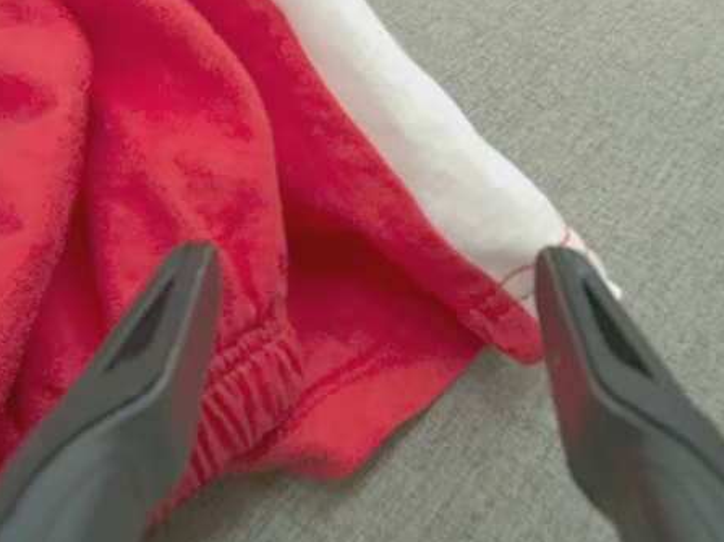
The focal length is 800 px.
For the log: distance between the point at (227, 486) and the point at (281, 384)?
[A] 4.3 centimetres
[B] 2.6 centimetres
[B] 2.6 centimetres
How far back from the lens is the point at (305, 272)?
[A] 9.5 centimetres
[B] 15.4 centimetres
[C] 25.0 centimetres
[B] 15.4 centimetres
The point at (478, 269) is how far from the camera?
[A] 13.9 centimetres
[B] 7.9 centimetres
[A] 13.9 centimetres
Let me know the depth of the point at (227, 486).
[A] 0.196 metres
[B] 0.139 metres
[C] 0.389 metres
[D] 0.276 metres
[B] 0.139 metres
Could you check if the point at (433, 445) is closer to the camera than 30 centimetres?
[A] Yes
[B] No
[A] Yes
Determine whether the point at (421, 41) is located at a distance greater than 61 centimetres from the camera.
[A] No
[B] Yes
[A] No
